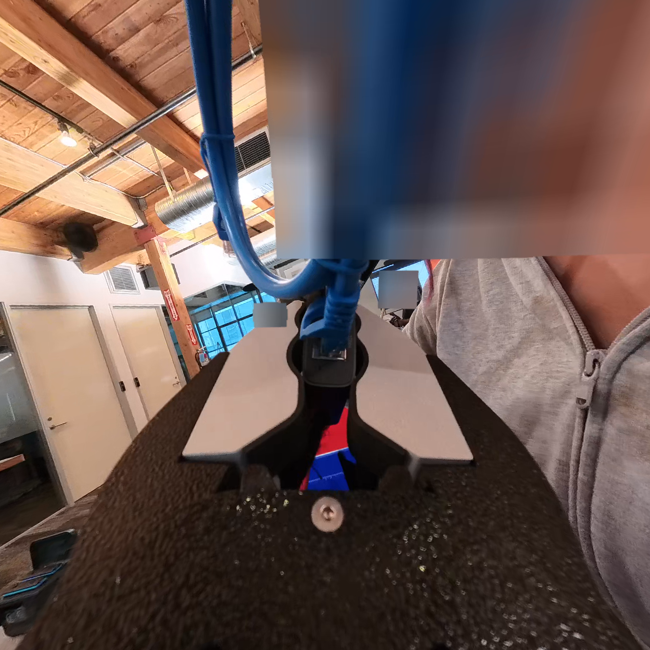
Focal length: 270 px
[request] How far back from the lens is the point at (x=77, y=380)?
A) 2.14 m
B) 3.57 m
C) 5.96 m
[reply] B
[request] Looking at this photo, is the small dark grey switch near (x=328, y=367) or the point at (x=168, y=297) farther from where the picture was taken?
A) the point at (x=168, y=297)
B) the small dark grey switch near (x=328, y=367)
[reply] A
[request] Please tell me the depth of the point at (x=411, y=409) as seen from the camera.
A) 0.04 m
B) 0.13 m
C) 0.07 m
[reply] C
